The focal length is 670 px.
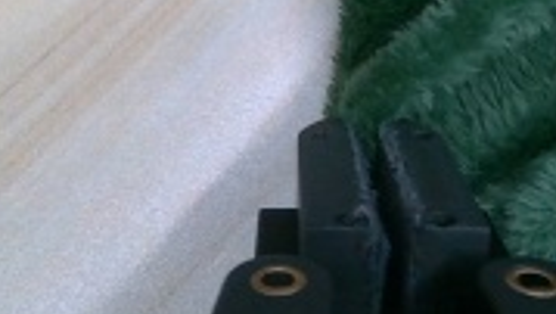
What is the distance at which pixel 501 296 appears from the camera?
67 mm

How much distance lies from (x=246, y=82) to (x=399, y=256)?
0.056m

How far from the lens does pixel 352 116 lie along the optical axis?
0.099 meters

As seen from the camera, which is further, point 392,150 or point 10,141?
point 10,141

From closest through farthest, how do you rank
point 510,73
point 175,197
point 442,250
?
point 442,250 < point 510,73 < point 175,197

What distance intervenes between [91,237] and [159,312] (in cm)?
1.7

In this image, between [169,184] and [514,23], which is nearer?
[514,23]

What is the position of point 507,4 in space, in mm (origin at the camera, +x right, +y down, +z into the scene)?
(31, -21, 89)

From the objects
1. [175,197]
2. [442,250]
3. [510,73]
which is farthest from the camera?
[175,197]

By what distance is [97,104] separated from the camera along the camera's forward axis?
4.76 inches

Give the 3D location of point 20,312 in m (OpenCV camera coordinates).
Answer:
(-0.040, 0.024, 0.107)

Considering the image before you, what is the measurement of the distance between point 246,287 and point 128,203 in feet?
0.161

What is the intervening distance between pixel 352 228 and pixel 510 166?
3.0cm

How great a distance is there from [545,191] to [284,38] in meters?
0.059

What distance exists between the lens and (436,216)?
0.075 m

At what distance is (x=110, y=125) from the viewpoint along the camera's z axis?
11.9cm

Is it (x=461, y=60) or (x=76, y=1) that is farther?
(x=76, y=1)

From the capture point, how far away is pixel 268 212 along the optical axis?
90 mm

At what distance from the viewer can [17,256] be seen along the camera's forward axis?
0.110m

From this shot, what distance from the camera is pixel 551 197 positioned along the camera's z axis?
85 millimetres

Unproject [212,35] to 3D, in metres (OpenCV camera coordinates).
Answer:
(-0.012, -0.023, 0.127)

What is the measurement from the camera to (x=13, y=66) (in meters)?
0.123
